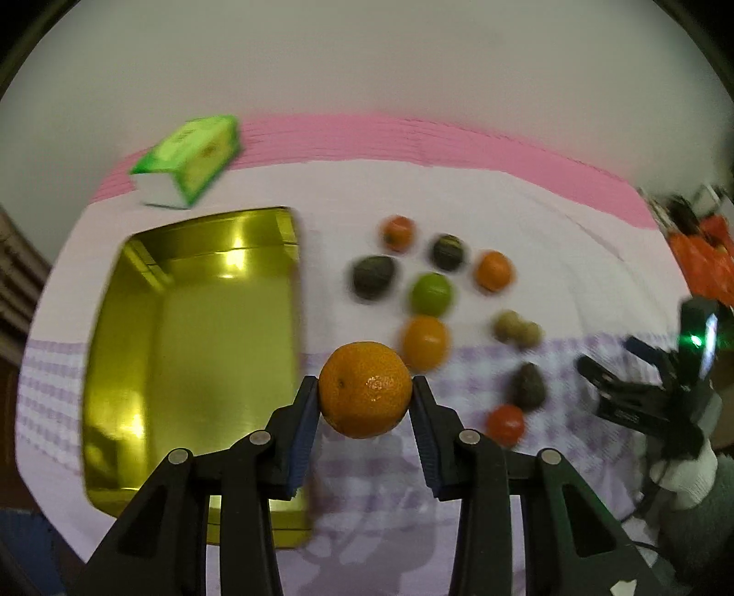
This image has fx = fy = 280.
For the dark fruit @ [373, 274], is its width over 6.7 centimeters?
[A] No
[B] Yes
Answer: [A] No
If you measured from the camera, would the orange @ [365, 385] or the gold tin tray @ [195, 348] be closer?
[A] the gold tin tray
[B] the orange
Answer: [B] the orange
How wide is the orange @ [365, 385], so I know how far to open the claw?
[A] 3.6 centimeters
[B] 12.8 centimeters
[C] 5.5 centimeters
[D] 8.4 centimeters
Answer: [A] 3.6 centimeters
